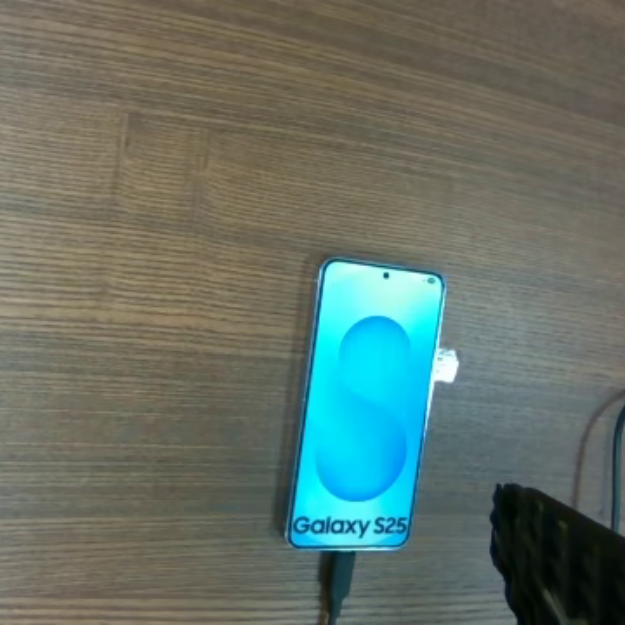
how long is the thing, the phone seen at (x=381, y=301)
Tell me briefly.

Looks like 14.4 cm.

